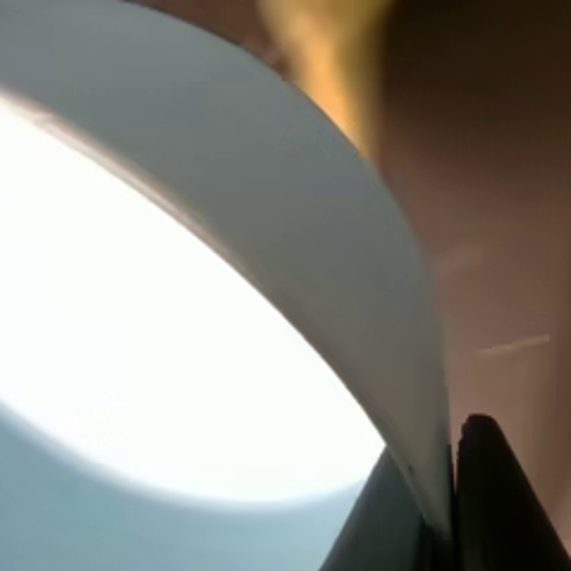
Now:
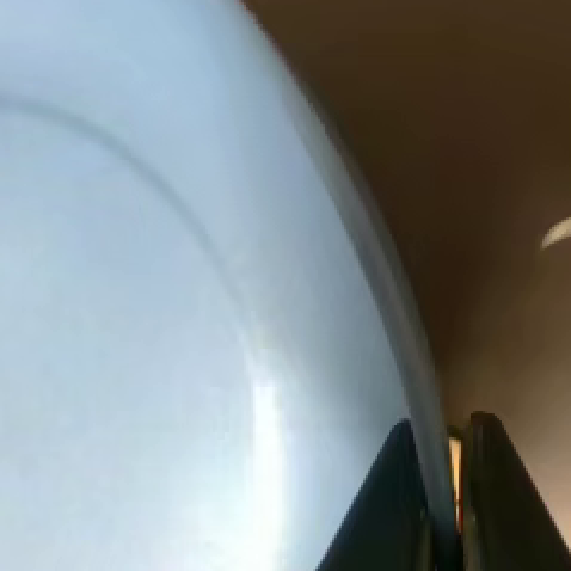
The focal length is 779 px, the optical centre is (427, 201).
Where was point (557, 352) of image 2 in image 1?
out of view
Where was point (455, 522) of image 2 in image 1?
on the gripper
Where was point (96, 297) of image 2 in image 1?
out of view
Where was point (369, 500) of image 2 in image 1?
on the gripper
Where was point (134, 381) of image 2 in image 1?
out of view
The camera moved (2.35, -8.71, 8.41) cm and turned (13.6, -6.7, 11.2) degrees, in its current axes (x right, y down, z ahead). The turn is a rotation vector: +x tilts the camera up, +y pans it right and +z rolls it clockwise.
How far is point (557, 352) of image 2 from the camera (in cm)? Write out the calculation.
Same point in image 1: out of view, so can't triangulate
Depth ≈ 15.7 cm
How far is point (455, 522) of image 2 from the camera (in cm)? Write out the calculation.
Same point in image 1: it moves with the camera, so can't triangulate
Depth ≈ 7.2 cm
